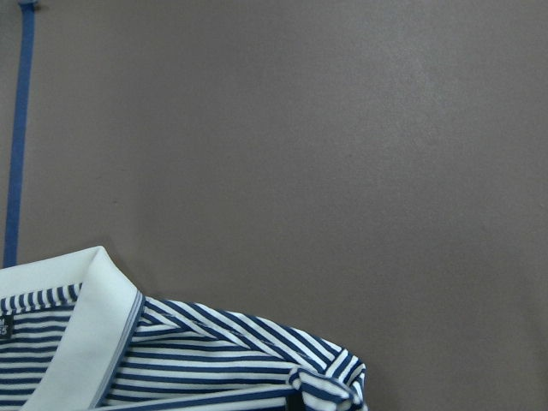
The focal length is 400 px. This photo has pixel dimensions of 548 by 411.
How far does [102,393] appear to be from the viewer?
22.5cm

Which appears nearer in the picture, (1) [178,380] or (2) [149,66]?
(1) [178,380]

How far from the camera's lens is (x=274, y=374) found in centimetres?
20.8

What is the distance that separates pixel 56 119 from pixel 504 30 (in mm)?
296

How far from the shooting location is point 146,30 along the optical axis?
0.28m

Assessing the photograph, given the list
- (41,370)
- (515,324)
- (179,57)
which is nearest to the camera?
(515,324)

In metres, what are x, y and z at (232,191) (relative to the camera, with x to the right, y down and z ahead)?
(-0.026, -0.008, 0.244)

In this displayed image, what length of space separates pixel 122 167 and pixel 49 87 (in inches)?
3.40

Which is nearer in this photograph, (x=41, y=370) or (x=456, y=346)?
(x=456, y=346)

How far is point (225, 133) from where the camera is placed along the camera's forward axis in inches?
9.94

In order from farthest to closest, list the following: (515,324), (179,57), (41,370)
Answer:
1. (179,57)
2. (41,370)
3. (515,324)

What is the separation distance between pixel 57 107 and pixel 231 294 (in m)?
0.18

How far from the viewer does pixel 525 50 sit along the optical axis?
234 millimetres

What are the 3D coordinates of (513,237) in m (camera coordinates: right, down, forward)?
(0.130, 0.018, 0.215)

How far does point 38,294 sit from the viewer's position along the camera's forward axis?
0.799 feet

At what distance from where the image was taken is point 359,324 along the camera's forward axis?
0.22 metres

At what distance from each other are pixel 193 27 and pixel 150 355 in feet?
0.70

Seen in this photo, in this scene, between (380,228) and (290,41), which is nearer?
(380,228)

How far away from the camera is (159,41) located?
27.4 cm

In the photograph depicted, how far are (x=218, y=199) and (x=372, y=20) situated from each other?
5.93 inches

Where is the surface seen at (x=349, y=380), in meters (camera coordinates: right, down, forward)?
(0.038, 0.091, 0.204)

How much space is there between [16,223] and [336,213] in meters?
0.21

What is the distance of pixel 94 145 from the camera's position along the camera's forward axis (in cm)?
26.5
